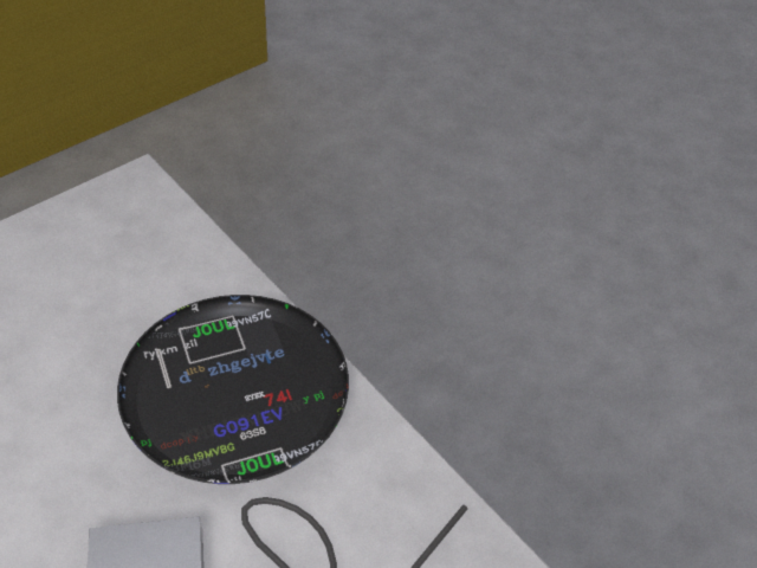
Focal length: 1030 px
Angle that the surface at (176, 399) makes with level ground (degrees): 0°
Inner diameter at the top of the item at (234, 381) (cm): 19 cm
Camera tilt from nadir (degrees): 41°
